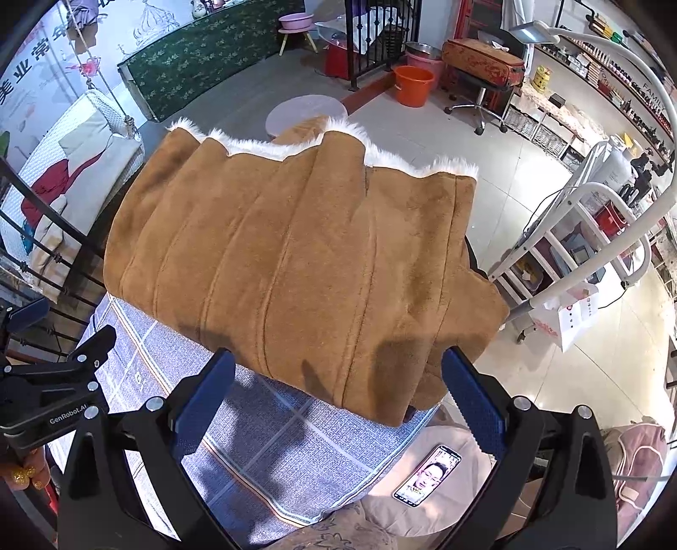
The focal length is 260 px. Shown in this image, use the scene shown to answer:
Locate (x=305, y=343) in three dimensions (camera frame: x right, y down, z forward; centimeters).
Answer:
(-2.2, 4.5, 16.9)

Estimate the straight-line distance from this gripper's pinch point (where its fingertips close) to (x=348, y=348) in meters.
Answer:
0.038

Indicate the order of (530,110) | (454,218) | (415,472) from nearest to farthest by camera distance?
(454,218) → (415,472) → (530,110)

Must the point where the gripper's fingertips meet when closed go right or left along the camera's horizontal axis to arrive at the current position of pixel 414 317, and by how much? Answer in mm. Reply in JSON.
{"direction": "right", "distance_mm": 51}

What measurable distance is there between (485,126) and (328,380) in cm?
211.4

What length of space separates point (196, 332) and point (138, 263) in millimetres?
114

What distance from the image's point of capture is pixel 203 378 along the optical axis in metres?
0.080

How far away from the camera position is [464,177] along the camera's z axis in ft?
0.614

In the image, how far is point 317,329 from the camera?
168mm

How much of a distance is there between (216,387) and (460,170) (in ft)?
0.739

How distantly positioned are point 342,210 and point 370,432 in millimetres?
326

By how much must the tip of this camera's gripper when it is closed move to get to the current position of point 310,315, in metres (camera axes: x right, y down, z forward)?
(-0.019, -0.010, 0.041)

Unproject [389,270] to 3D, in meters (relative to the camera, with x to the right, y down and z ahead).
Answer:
(0.036, -0.004, 0.183)

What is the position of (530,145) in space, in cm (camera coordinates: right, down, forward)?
(150.3, -101.5, 142.7)

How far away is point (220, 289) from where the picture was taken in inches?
7.88

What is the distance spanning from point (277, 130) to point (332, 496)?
1070 millimetres

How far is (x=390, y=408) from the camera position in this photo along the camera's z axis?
16.0 centimetres

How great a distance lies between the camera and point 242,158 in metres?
0.263

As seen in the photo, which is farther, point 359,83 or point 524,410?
point 359,83

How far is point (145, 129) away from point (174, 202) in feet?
8.622

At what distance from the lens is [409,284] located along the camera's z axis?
0.182 metres

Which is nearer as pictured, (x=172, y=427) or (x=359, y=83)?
(x=172, y=427)

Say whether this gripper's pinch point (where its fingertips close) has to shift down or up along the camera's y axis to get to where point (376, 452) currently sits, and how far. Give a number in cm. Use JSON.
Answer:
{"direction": "down", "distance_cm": 23.0}

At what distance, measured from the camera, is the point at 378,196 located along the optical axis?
202 millimetres

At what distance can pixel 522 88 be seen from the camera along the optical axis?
1.121 meters

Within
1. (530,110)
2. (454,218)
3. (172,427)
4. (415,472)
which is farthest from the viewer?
(530,110)

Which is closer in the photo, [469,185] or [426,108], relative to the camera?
[469,185]
